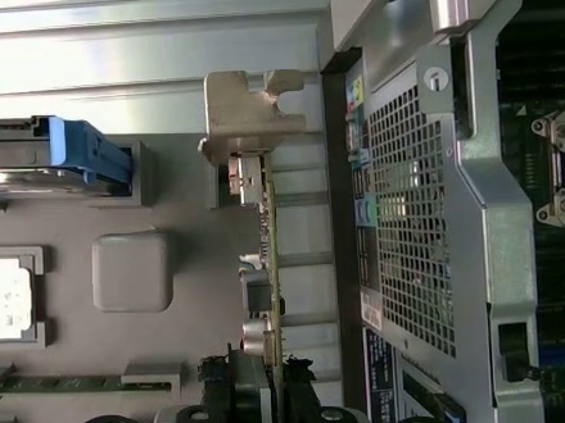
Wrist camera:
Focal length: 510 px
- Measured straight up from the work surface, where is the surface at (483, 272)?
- About 153 millimeters
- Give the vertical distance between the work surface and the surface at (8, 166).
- About 149 millimeters
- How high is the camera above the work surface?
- About 324 millimeters
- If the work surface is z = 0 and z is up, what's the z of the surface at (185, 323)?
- About 0 millimeters
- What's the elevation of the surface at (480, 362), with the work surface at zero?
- About 147 millimeters
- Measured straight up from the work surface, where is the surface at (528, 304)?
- About 154 millimeters
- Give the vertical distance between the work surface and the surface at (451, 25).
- About 148 millimeters
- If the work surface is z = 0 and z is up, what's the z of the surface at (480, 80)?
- About 140 millimeters
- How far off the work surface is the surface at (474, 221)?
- About 149 millimeters
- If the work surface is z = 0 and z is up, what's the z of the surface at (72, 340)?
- About 0 millimeters
